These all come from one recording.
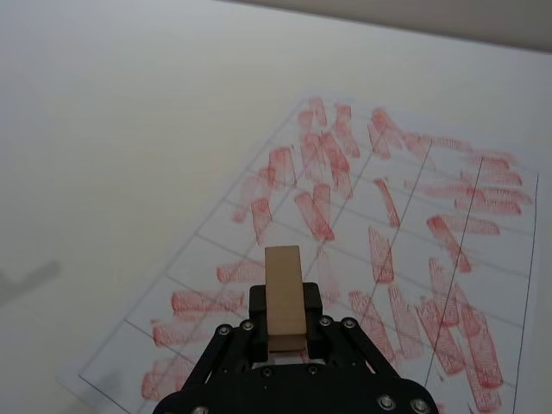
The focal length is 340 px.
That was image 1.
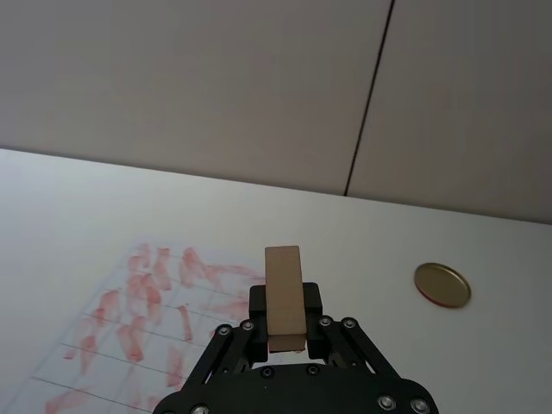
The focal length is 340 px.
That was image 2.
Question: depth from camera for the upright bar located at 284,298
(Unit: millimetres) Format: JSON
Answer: {"result_mm": 162}

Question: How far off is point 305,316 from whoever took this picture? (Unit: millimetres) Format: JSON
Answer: {"result_mm": 160}

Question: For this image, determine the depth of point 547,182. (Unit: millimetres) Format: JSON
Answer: {"result_mm": 481}

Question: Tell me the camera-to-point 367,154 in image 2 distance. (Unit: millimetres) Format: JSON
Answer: {"result_mm": 490}

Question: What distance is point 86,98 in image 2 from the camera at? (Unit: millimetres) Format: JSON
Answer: {"result_mm": 488}

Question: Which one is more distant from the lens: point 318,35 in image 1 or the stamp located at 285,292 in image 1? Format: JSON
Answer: {"result": "point 318,35 in image 1"}

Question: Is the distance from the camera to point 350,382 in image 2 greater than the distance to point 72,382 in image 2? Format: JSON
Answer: {"result": false}

